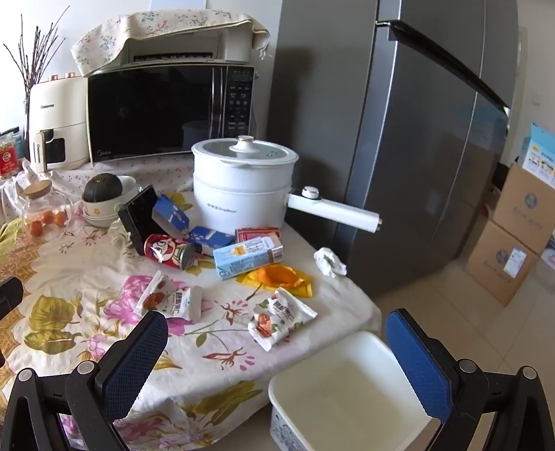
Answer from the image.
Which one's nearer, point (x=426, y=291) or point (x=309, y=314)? Point (x=309, y=314)
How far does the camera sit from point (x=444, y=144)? Approx. 60.5 cm
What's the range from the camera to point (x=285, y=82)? Approx. 77.2 cm
